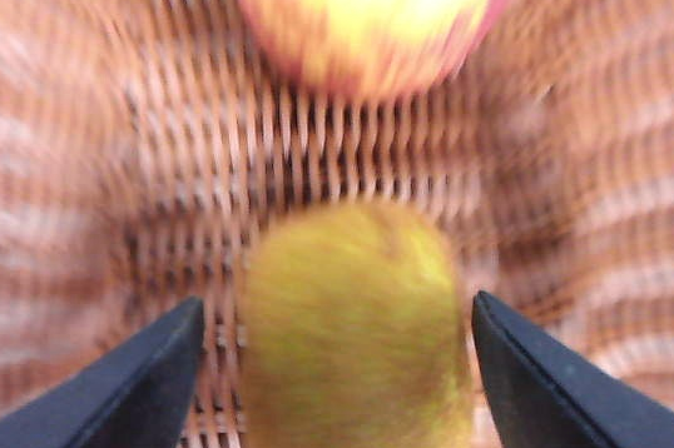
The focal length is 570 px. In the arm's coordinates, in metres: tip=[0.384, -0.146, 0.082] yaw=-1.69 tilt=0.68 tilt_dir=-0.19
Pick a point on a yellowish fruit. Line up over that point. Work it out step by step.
Yellowish fruit: pixel (356, 338)
Where the gripper would land: (344, 311)
Gap right in the picture: about 0.002 m
Gap up in the picture: about -0.006 m
Picture right, in the arm's axes = (cos(yaw), sin(yaw)) = (cos(-1.69), sin(-1.69)) = (-0.119, -0.993)
Picture up, in the arm's axes = (-sin(yaw), cos(yaw)) = (0.993, -0.119)
Move = gap right * picture right + gap up * picture up = 0.002 * (-0.119, -0.993) + (-0.006) * (0.993, -0.119) = (-0.006, -0.001) m
Target = tip + move = (0.384, -0.146) + (-0.006, -0.001) = (0.378, -0.147) m
Distance to move = sqrt((-0.006)^2 + (-0.001)^2) = 0.006 m
Lined up before moving (within 0.02 m)? 0.006 < 0.02, so yes
